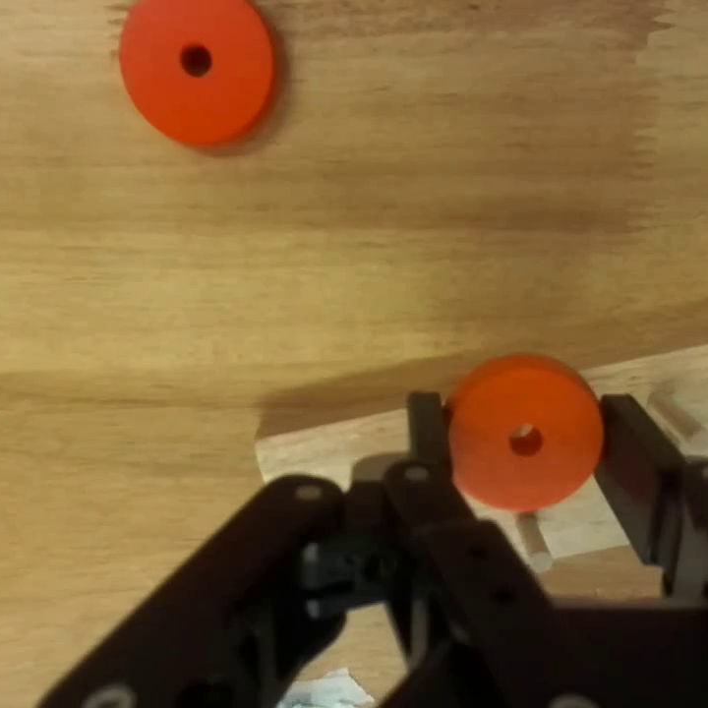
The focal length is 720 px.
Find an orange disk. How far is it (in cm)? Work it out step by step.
Pixel: (500, 468)
Opposite edges: (515, 355), (536, 509)
Apparent span = sqrt((536 - 515)^2 + (509 - 355)^2) = 155 px
Real span ≈ 3.5 cm
Distance from the camera = focal length * real span / apparent span = 720 * 3.5 / 155 = 16.3 cm
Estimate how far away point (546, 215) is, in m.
0.186
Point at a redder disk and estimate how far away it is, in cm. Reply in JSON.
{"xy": [199, 102], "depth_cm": 16.7}
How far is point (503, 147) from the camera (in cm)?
18.1
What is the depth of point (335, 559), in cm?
11.5
